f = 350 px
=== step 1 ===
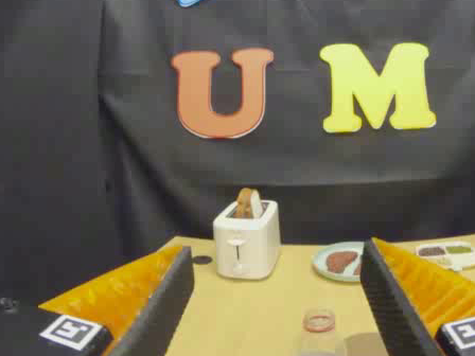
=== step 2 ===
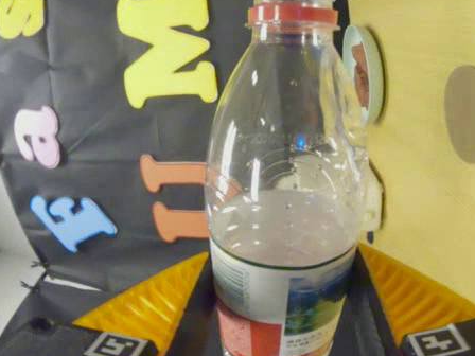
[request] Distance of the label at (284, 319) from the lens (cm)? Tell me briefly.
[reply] Somewhere near 11.5 cm.
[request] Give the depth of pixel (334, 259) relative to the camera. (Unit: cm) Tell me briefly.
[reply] About 10.8 cm.
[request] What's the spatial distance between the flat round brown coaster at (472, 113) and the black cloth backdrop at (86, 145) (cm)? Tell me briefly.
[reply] Looks like 113.4 cm.
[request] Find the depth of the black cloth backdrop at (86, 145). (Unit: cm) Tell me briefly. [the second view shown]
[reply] Roughly 111.8 cm from the viewpoint.
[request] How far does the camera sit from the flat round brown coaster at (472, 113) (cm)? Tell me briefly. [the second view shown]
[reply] Roughly 24.9 cm.
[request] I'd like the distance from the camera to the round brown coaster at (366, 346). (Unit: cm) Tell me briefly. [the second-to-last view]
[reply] Depth: 46.7 cm.
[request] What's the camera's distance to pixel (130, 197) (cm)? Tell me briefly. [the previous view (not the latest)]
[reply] Around 113.3 cm.
